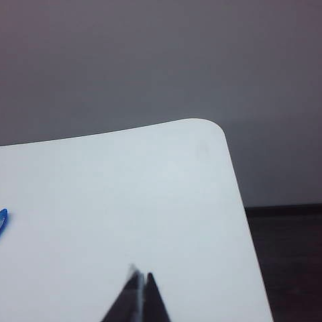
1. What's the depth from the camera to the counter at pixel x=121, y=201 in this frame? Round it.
37 cm
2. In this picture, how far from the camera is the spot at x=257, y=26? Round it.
70 cm
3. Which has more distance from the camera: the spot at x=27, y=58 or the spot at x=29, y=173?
the spot at x=27, y=58
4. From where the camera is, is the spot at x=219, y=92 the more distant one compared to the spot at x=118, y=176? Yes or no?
yes
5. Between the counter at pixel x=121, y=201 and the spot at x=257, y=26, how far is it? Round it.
55 cm
